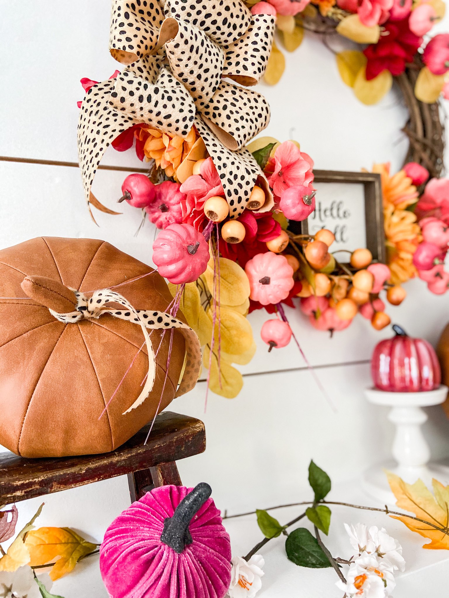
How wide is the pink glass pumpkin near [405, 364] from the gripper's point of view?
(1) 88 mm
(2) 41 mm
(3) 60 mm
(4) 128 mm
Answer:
1
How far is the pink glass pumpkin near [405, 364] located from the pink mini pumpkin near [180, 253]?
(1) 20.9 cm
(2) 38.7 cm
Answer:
2
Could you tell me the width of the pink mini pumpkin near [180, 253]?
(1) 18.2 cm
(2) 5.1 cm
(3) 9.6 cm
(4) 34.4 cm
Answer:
2
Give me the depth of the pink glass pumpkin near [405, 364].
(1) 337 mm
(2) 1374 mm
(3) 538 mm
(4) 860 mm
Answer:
4
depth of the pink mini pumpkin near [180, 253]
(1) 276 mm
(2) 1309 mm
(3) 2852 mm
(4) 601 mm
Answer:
4
